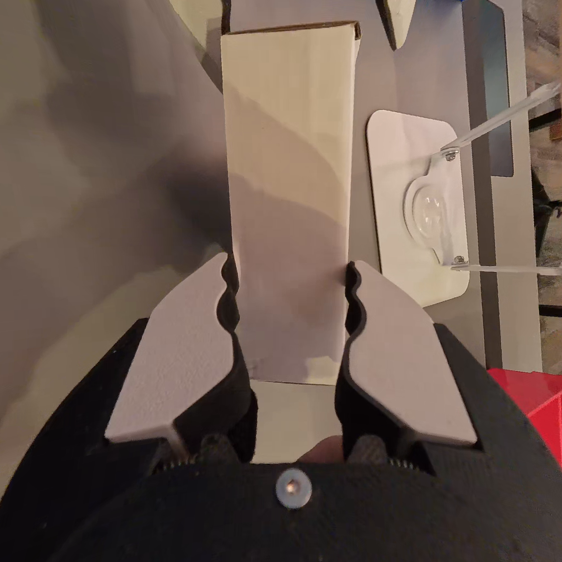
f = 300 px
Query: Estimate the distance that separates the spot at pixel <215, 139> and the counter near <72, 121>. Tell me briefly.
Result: Approximately 3.7 in.
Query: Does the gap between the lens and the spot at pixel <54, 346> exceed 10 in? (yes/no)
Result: no
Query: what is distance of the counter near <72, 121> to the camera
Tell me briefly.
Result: The counter near <72, 121> sits about 7.7 in away.
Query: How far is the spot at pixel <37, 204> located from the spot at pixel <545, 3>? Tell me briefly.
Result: About 130.1 in.
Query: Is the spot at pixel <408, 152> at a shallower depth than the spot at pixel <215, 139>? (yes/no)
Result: no
